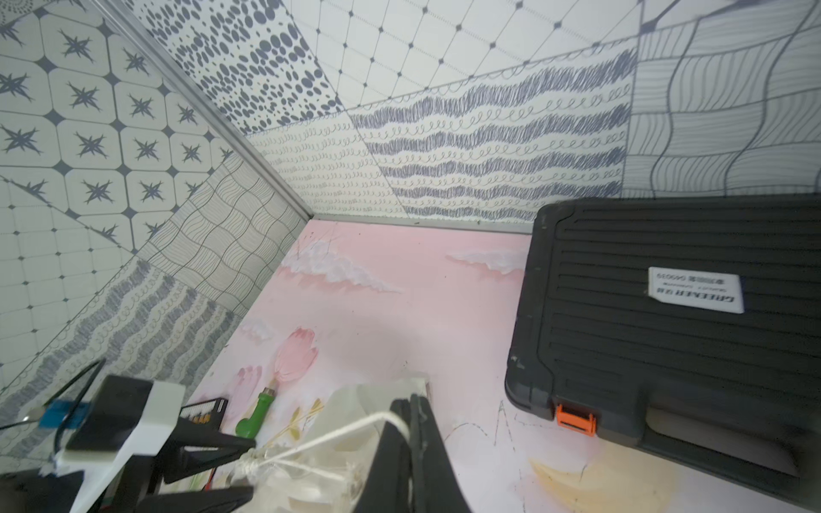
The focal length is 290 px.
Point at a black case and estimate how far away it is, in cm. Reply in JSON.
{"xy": [665, 364], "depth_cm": 27.4}
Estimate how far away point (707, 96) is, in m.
0.292
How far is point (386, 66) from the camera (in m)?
0.415
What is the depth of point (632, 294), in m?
0.320
